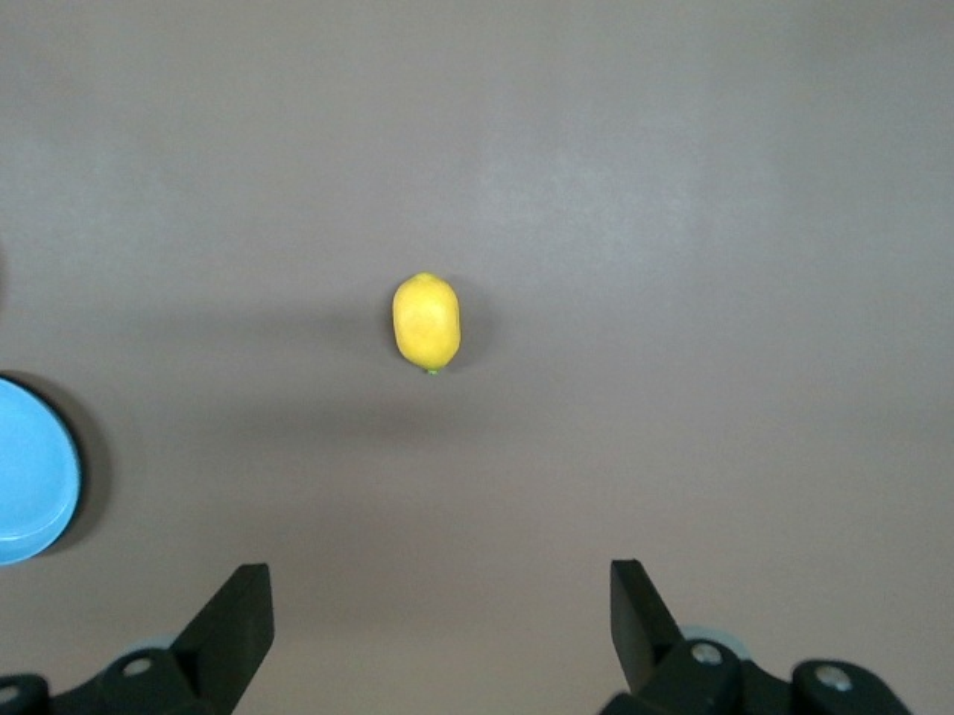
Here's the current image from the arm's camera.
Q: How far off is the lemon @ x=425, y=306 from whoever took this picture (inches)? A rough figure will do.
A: Estimated at 20 inches.
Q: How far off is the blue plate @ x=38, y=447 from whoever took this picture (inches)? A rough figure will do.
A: Estimated at 23 inches.
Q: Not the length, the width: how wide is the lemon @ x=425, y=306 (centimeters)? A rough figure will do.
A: Best guess: 6 centimeters.
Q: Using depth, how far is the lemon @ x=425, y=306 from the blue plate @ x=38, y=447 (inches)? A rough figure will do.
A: Roughly 17 inches.
